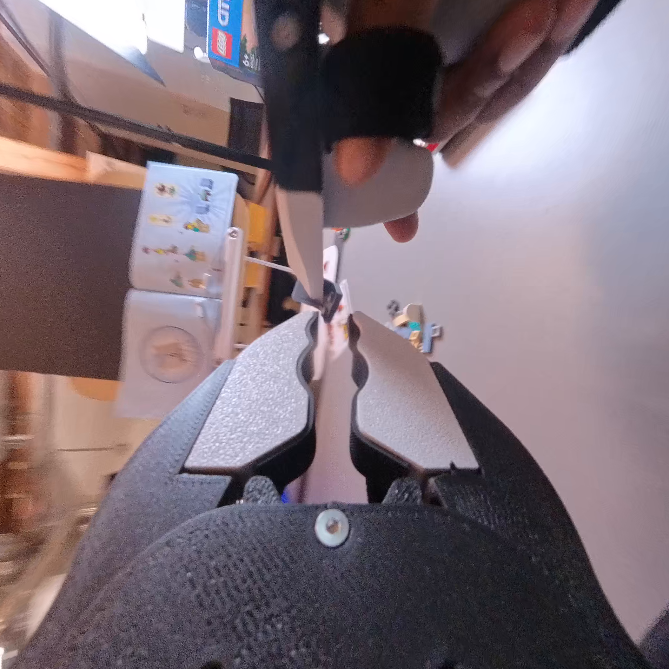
1. I'd like the distance from the camera to pixel (194, 68).
A. 3.62 metres
B. 2.10 metres
C. 6.24 metres
D. 10.75 metres
A
2. Please report the distance between the lens and pixel (220, 98).
A. 7.66 metres
B. 3.81 metres
B
3. Camera-to-pixel (584, 448) range?
A. 0.13 metres
B. 0.24 metres
C. 0.07 metres
D. 0.44 metres
A
